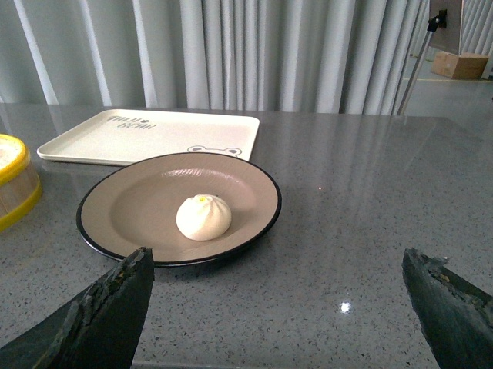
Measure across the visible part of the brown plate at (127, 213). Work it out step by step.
Actual size ≈ 21.3 cm
Opposite edges: (77, 219), (280, 199)
Apparent size = √((280 − 77)² + (219 − 199)²) = 204 px
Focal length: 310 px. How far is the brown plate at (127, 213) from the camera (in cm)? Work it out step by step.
Depth = focal length × actual size ÷ apparent size = 310 × 21.3 ÷ 204 = 32.4 cm
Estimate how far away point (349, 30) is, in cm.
69.2
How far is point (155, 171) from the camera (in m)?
0.419
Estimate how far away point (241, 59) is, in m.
0.740
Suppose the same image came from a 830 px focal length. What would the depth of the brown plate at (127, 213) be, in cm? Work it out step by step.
Depth = focal length × actual size ÷ apparent size = 830 × 21.3 ÷ 204 = 86.7 cm
